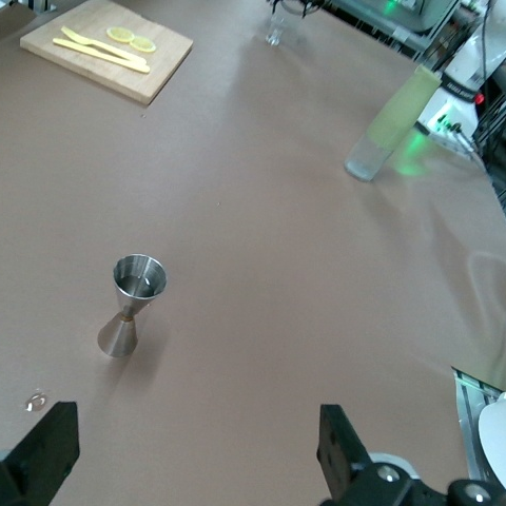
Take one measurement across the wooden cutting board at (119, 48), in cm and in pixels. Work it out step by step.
Physical span ~ 24.2 cm
Edge pixels: (55, 19), (172, 73)
Span in the image = sqrt((172 - 55)**2 + (73 - 19)**2) = 129 px
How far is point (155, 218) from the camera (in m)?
0.569
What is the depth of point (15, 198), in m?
0.502
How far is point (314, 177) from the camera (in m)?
0.804
